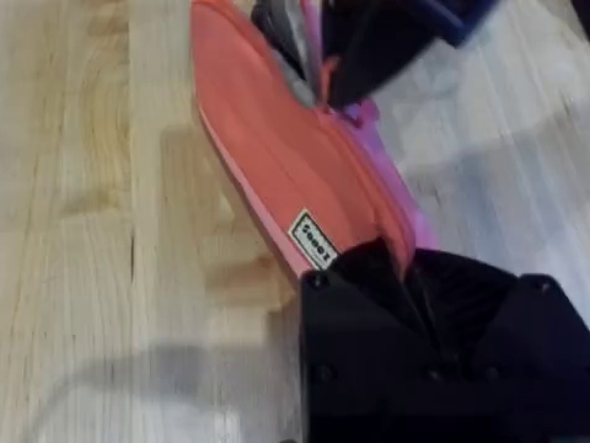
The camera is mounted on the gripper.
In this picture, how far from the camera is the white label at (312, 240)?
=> 0.219m or so.
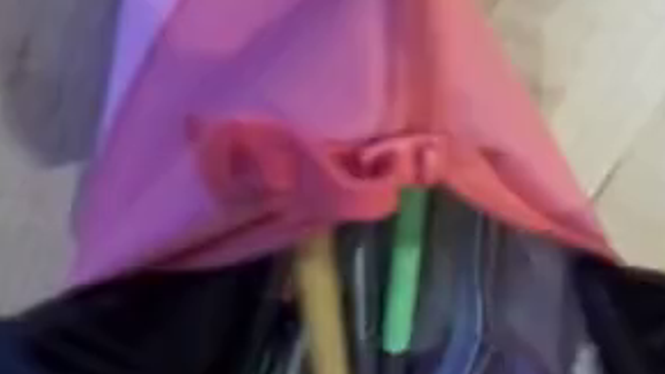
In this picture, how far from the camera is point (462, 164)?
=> 0.170m or so.
